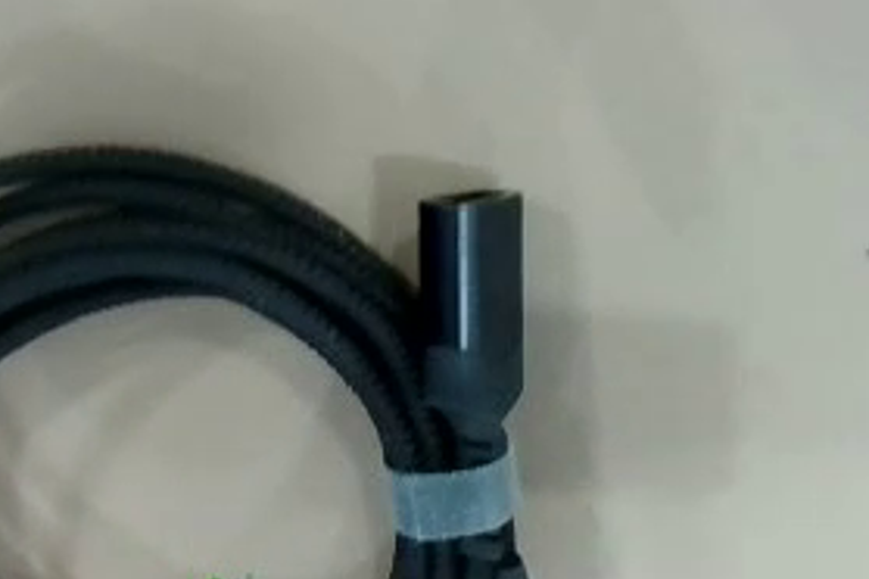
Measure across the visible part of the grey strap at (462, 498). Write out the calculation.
Real size ≈ 1.8 cm
Opposite edges: (396, 510), (516, 489)
Apparent size = sqrt((516 - 396)^2 + (510 - 489)^2) = 122 px
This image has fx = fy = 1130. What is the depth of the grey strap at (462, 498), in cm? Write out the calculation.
Depth = focal length * real size / apparent size = 1130 * 1.8 / 122 = 16.7 cm
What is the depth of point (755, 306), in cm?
17.9
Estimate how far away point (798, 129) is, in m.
0.170
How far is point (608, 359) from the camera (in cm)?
18.1
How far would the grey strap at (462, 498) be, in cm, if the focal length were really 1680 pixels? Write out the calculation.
Depth = focal length * real size / apparent size = 1680 * 1.8 / 122 = 24.8 cm
